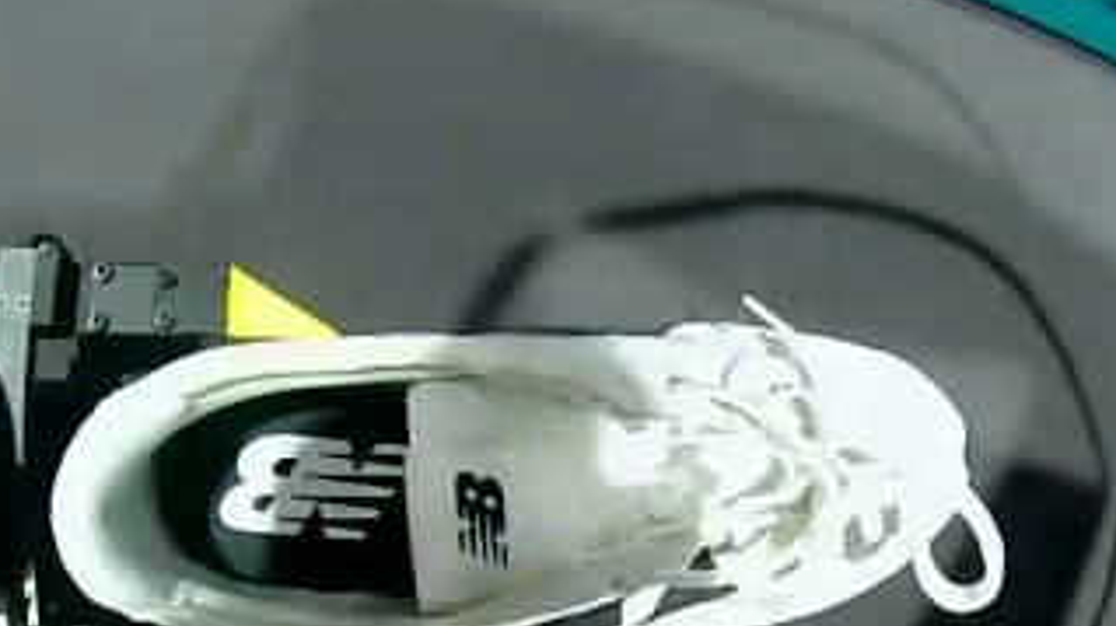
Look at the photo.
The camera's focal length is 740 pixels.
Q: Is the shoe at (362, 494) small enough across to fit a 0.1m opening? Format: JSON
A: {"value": true}
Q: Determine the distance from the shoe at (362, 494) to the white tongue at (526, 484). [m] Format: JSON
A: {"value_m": 0.063}
